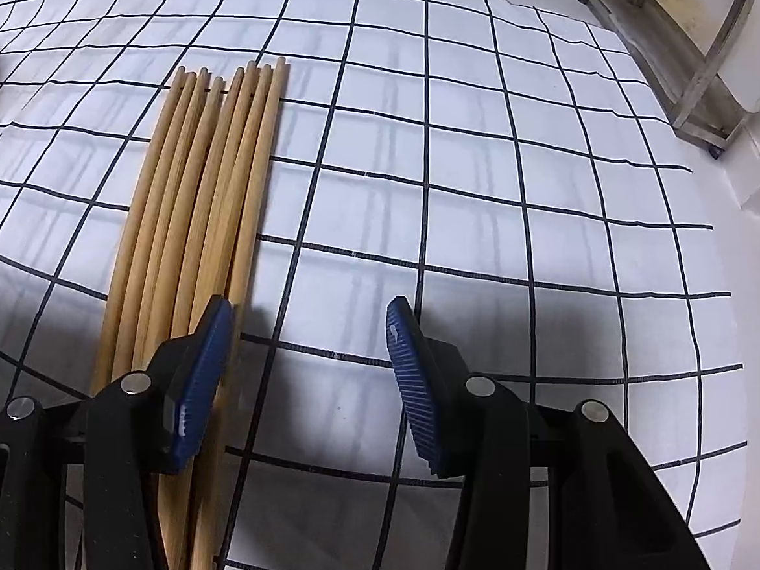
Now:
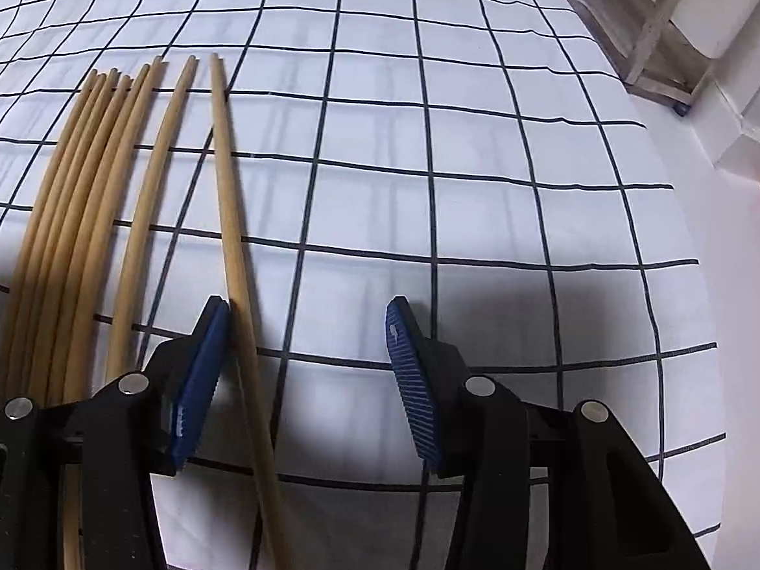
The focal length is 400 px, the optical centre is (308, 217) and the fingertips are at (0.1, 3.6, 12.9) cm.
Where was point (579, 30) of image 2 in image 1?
[636, 74]
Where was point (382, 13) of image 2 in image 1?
[466, 43]
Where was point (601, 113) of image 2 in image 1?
[657, 157]
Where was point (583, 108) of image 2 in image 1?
[642, 151]
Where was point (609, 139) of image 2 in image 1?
[663, 182]
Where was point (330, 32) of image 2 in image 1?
[420, 57]
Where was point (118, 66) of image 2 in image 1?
[209, 66]
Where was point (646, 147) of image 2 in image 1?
[691, 190]
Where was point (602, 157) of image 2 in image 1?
[656, 197]
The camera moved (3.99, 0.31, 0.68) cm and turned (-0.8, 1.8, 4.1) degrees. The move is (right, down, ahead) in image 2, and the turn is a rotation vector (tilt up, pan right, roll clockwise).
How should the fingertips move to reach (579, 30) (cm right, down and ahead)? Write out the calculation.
Same point in image 1: (636, 74)
Lens distortion: too large to triangulate
Estimated depth ≈ 20.0 cm
Right of the camera ≈ 18.1 cm
Down from the camera ≈ -12.5 cm
Offset = (right, down, depth) - fingertips = (18.1, -12.5, 20.0) - (0.1, 3.6, 12.9) = (18.0, -16.1, 7.1) cm
If I closed now, would that point be between the fingertips? no
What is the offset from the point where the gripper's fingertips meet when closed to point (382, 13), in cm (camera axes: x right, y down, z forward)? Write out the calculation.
Same point in image 1: (466, 43)
Lens distortion: too large to triangulate
Estimated depth ≈ 21.7 cm
Right of the camera ≈ 4.5 cm
Down from the camera ≈ -12.4 cm
Offset = (right, down, depth) - fingertips = (4.5, -12.4, 21.7) - (0.1, 3.6, 12.9) = (4.4, -16.0, 8.8) cm
If I closed now, would that point be between the fingertips? no
